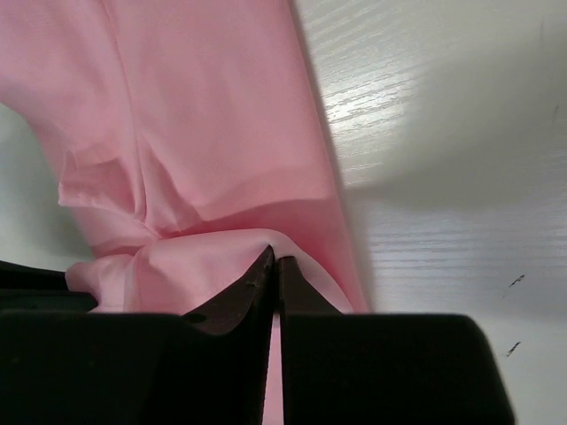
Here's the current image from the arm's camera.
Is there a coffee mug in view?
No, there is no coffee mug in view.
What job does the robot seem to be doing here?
Handling or folding cloth.
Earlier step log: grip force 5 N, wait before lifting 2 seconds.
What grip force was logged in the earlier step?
The logged grip force was 5 N.
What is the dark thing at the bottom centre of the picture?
It is the black gripper that belongs to the robot or hand-held tool.
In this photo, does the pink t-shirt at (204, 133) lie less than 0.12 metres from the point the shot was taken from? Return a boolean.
False
